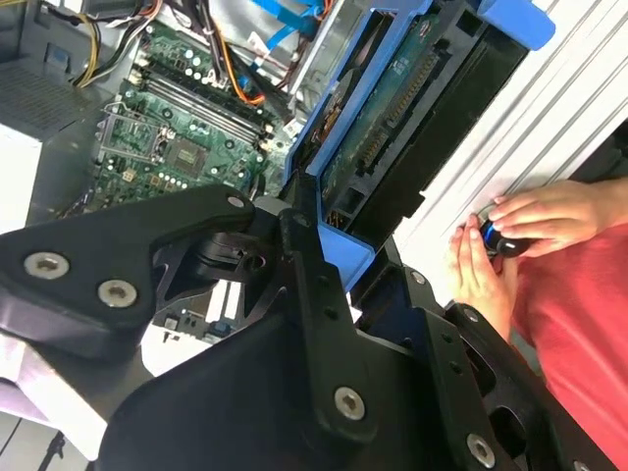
[INFO] pixel [282, 100] distance from lens (metres): 0.37
[INFO] the disk near [412, 109] z distance from camera (metres): 0.11
[INFO] pixel [489, 314] depth (metres): 0.57
[INFO] pixel [97, 262] depth value (metres): 0.07
[INFO] range the disk near [412, 109] to pixel [422, 395] (metres): 0.08
[INFO] farther target (pixel [526, 414], pixel [577, 162]): pixel [577, 162]
[INFO] depth reading for pixel [422, 395] (metres): 0.08
